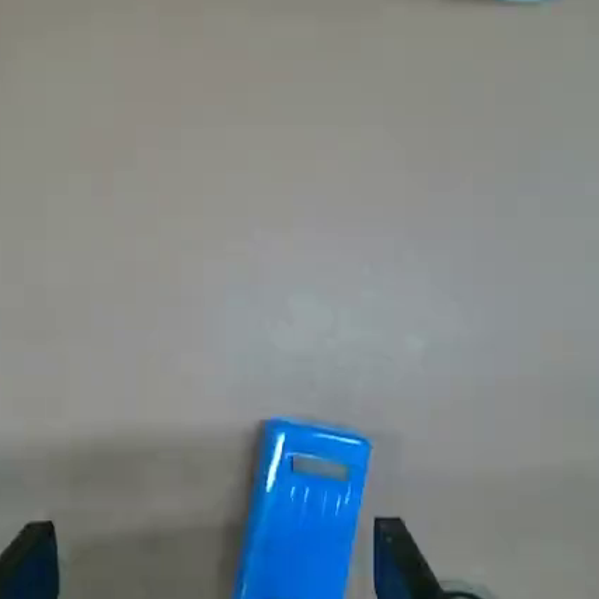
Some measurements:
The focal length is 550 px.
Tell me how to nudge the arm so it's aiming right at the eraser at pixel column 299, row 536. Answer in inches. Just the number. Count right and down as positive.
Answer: [+1.3, +2.4]
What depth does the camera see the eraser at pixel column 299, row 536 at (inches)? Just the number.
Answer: 10.6
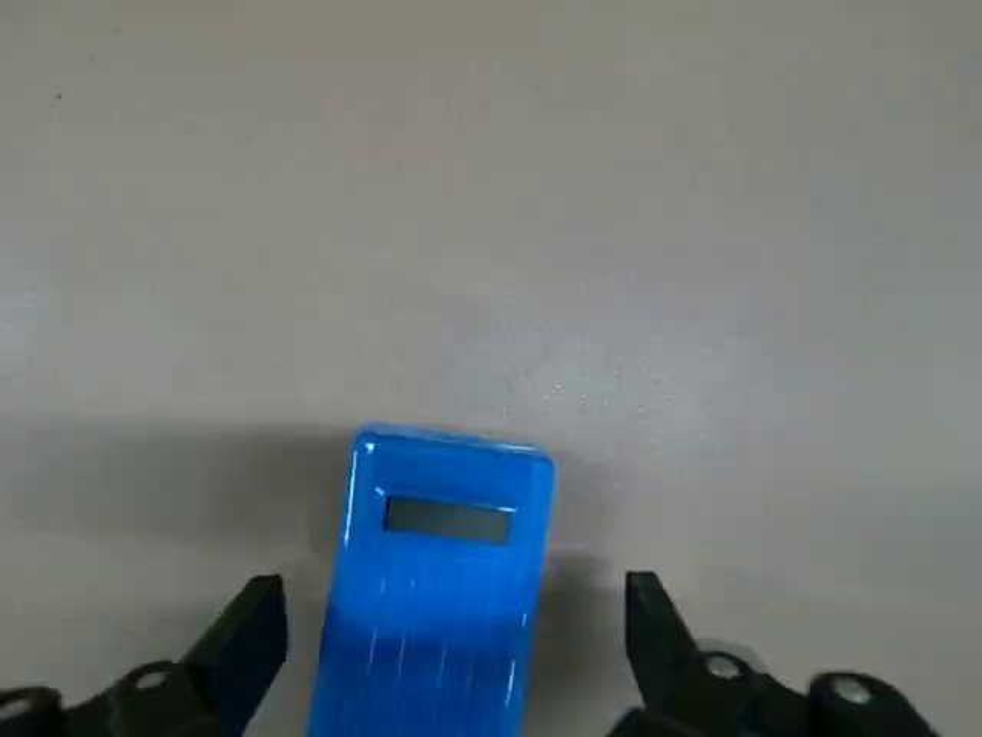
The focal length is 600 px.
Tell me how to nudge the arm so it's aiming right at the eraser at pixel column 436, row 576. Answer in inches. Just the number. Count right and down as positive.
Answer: [-0.2, -0.2]
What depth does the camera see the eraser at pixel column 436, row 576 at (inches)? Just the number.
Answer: 5.7
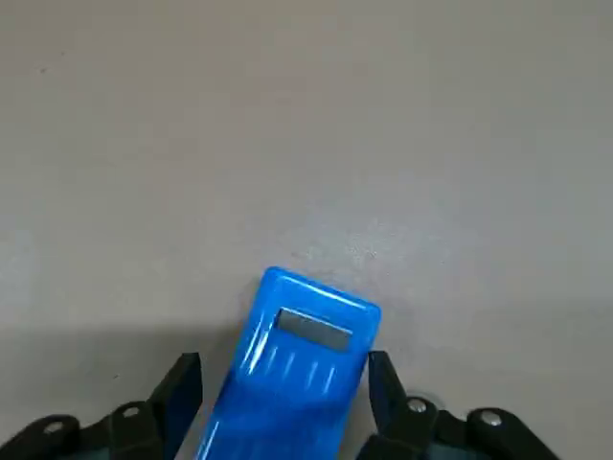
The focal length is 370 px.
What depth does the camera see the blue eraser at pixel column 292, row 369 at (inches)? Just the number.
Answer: 5.7
